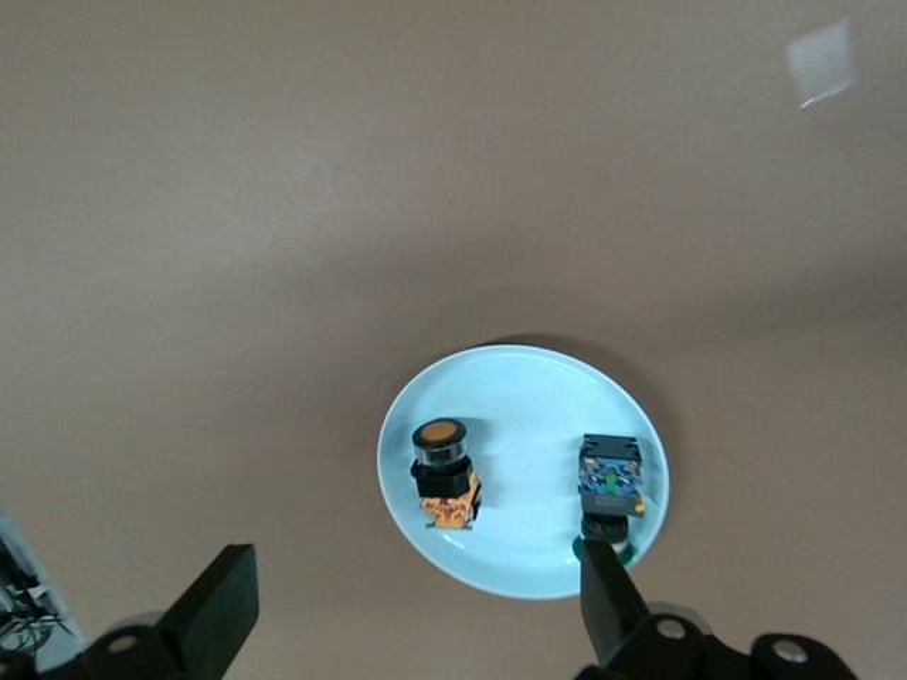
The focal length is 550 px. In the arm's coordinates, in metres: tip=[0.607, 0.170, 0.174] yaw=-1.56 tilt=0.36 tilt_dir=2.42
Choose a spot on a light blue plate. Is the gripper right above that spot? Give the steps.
Light blue plate: at (527, 403)
Spot straight below the gripper: (511, 352)
Error right in the picture ≈ 0.011 m
Error up in the picture ≈ -0.033 m
Picture right, in the arm's axes = (cos(yaw), sin(yaw)) = (cos(-1.56), sin(-1.56)) = (0.011, -1.000)
Picture up, in the arm's axes = (-sin(yaw), cos(yaw)) = (1.000, 0.011)
Move = error right × picture right + error up × picture up = 0.011 × (0.011, -1.000) + (-0.033) × (1.000, 0.011) = (-0.033, -0.011) m
Target = tip + move = (0.607, 0.170) + (-0.033, -0.011) = (0.574, 0.159) m
Length of the move = √((-0.033)² + (-0.011)²) = 0.035 m
Lined up (within 0.02 m)? 0.035 ≥ 0.02, so no
